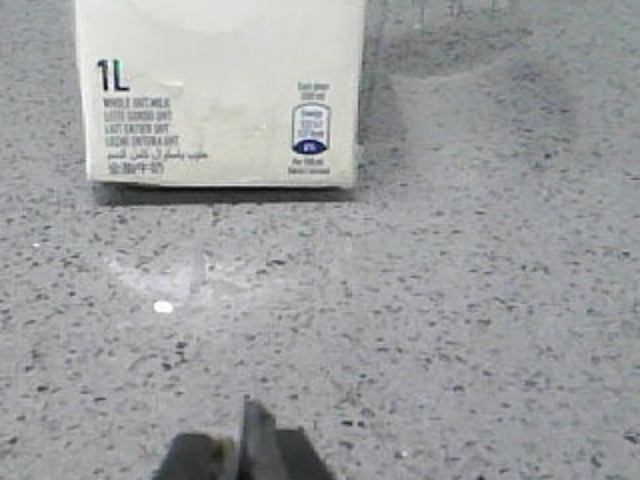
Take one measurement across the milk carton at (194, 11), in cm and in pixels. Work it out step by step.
True size ≈ 7.4 cm
Endpoints: (73, 11), (367, 11)
Apparent size = 367 − 73 = 294 px
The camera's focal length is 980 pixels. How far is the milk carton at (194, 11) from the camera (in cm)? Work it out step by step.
Depth = focal length × true size ÷ apparent size = 980 × 7.4 ÷ 294 = 24.7 cm
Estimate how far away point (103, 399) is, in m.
0.205
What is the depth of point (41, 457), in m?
0.191
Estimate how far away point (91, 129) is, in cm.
26.1
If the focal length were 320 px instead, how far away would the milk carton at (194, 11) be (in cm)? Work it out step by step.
Depth = focal length × true size ÷ apparent size = 320 × 7.4 ÷ 294 = 8.1 cm
